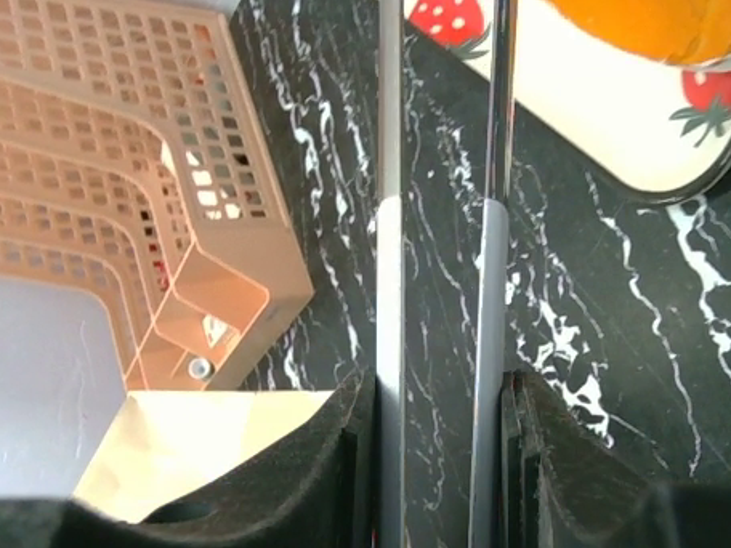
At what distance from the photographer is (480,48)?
1.328ft

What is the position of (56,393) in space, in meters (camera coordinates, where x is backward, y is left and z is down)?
(-0.866, 0.350, 0.140)

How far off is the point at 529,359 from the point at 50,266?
0.624 m

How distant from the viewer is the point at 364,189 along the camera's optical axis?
54.2 cm

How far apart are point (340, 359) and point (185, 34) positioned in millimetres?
351

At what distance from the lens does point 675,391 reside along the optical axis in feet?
1.032

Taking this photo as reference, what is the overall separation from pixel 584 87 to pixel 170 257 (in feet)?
1.456

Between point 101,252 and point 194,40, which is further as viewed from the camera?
point 101,252

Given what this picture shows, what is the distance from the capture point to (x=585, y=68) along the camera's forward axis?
13.42 inches

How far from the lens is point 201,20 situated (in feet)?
2.372

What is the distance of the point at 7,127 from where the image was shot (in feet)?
2.201

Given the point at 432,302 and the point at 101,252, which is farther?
the point at 101,252

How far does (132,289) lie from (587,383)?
588 mm

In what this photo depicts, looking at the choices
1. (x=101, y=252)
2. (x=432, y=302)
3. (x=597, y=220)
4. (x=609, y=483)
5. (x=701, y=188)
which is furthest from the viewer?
(x=101, y=252)

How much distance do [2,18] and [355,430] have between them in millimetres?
638

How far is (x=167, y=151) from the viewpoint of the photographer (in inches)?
27.50

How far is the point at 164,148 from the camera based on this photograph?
2.296ft

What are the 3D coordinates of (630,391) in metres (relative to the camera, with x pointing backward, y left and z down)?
(-0.337, -0.136, 0.060)

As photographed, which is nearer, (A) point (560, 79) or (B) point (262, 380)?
(A) point (560, 79)

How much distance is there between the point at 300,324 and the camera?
2.144ft

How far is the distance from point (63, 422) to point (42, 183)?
28.5cm

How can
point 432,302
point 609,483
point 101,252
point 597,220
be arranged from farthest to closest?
point 101,252 → point 432,302 → point 597,220 → point 609,483

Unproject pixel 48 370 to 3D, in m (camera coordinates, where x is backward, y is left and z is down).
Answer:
(-0.870, 0.360, 0.114)
